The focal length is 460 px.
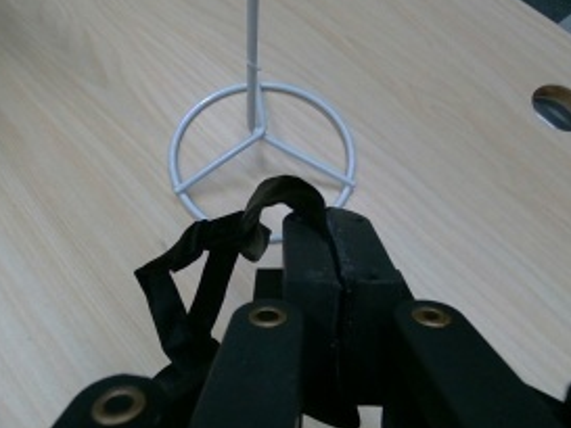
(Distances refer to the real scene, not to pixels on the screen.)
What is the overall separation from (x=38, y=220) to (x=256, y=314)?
28.1 cm

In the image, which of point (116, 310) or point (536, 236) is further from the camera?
point (536, 236)

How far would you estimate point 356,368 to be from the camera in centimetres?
8.3

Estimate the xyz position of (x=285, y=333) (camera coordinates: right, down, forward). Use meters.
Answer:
(0.000, 0.018, 0.070)

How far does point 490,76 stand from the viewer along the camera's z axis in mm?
388

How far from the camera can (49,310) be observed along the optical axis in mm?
277

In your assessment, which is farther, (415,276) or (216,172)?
(216,172)

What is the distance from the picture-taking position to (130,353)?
0.883 feet

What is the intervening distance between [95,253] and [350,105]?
22.1 cm

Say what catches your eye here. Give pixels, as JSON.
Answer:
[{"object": "black strap", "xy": [199, 270]}]

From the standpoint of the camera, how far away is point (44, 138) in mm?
334

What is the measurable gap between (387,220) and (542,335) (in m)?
0.123

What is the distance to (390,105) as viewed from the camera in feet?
1.207

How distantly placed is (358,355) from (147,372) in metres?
0.216

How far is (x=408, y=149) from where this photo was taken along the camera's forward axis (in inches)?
13.77

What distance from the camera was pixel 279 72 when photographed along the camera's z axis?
0.376 metres

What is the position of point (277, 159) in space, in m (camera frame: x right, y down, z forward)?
(-0.006, -0.040, 0.337)
